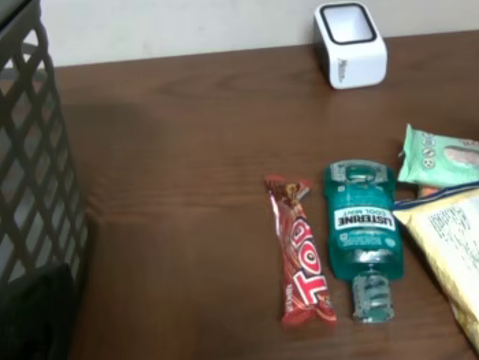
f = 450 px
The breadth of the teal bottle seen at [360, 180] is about 6 cm.
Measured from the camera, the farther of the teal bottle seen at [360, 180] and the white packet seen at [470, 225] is the teal bottle.
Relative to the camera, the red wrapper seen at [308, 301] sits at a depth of 37 cm.
